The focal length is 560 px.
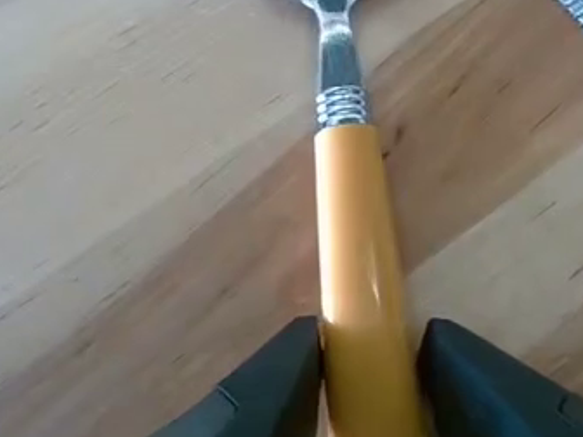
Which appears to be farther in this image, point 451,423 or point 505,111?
point 505,111

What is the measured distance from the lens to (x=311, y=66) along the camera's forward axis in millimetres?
124

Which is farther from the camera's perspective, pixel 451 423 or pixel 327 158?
pixel 327 158

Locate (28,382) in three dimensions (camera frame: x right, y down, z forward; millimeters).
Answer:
(-51, 32, 110)

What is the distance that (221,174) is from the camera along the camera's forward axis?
119 millimetres

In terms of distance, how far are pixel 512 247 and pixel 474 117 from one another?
2.9cm

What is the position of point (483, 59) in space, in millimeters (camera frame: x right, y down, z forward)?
(42, -34, 121)

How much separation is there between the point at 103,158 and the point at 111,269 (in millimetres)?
24

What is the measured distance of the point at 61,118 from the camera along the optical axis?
12.5 cm

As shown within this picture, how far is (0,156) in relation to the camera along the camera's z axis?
0.12m

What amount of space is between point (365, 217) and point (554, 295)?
4.1cm

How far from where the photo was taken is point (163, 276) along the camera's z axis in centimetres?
11.4

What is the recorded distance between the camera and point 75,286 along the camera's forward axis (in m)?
0.12

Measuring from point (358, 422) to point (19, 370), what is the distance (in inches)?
2.63

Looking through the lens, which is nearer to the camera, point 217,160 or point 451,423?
point 451,423

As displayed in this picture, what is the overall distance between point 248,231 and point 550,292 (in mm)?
61

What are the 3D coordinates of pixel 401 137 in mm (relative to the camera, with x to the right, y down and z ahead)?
(23, -17, 117)

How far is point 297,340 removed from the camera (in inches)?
3.63

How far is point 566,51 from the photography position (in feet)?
0.39

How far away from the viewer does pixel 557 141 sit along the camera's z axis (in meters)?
0.11

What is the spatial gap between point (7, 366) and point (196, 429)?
6.6 centimetres
